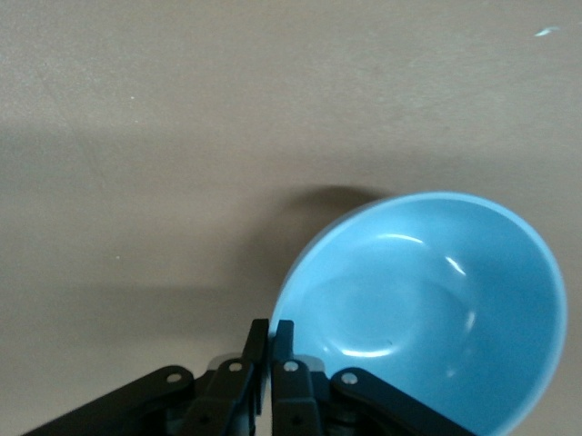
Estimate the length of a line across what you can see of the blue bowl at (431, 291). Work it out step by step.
True size ≈ 12.4 cm
Edge pixels: (306, 248), (561, 348)
Apparent size = √((561 − 306)² + (348 − 248)²) = 274 px
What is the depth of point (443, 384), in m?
0.17
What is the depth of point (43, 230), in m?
0.17
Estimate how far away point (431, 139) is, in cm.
18.1
